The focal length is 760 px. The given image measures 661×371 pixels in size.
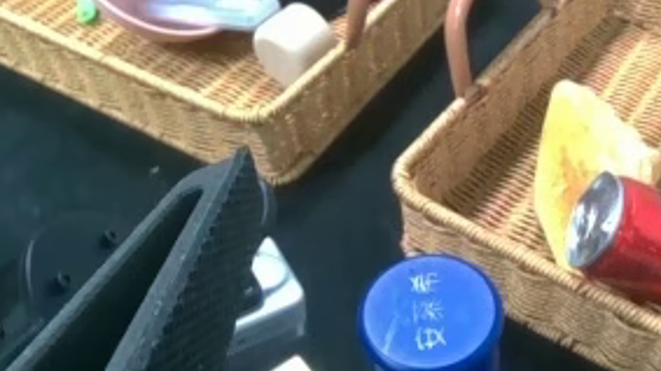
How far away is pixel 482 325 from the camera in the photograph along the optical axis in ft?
0.810

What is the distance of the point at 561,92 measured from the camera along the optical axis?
470mm

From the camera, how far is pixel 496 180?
506 millimetres

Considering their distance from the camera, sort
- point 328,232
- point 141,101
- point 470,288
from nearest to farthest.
point 470,288
point 328,232
point 141,101

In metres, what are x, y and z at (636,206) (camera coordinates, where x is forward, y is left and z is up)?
(0.346, -0.146, -0.010)

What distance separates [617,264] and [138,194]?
1.121 feet

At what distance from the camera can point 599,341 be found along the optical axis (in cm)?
39.3

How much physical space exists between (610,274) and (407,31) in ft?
0.954

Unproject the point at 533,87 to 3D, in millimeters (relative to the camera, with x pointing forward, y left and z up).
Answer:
(540, -148, 72)

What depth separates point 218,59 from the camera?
0.636 meters

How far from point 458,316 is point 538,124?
1.023ft

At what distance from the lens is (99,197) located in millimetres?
563

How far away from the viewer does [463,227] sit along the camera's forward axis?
16.13 inches

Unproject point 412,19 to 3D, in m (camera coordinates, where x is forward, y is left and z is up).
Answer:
(0.586, -0.064, 0.127)

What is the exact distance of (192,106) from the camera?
52.1 centimetres

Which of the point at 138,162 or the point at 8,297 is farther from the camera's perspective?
the point at 138,162

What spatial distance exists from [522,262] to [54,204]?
1.099 feet

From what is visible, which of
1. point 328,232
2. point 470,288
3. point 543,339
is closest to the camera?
point 470,288

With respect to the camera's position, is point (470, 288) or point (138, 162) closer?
point (470, 288)

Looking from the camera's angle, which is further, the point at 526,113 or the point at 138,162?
the point at 138,162

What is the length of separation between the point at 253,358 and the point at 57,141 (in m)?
0.352

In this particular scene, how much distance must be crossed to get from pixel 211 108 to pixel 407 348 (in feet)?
0.971

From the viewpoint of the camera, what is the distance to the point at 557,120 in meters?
0.466
